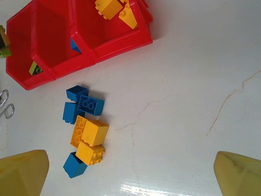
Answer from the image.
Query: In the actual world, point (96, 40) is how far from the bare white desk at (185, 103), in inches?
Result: 8.0
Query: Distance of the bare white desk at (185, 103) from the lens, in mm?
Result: 260
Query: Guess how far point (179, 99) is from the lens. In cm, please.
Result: 26.5
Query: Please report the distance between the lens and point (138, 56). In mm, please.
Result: 311
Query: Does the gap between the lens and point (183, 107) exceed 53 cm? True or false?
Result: false
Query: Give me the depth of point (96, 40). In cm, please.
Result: 32.4
